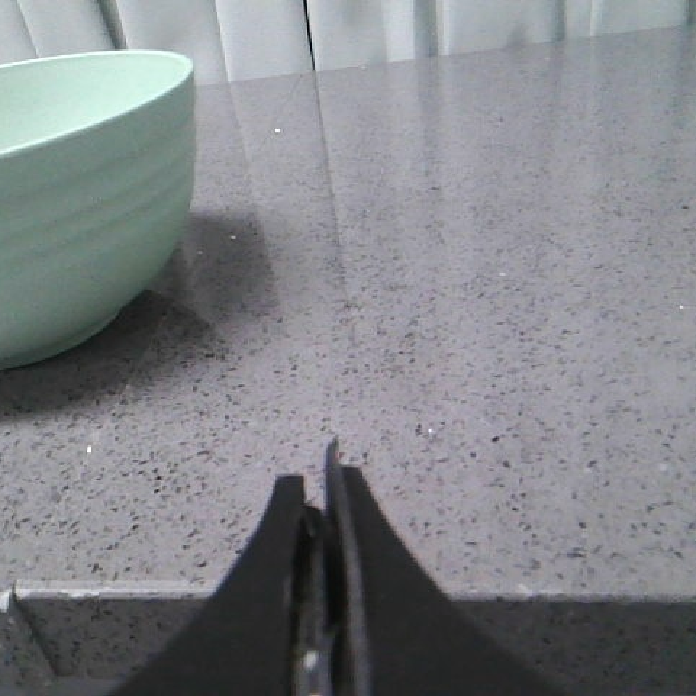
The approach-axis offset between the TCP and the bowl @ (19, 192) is 12cm.
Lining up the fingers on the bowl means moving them 9cm to the left and 3cm up.
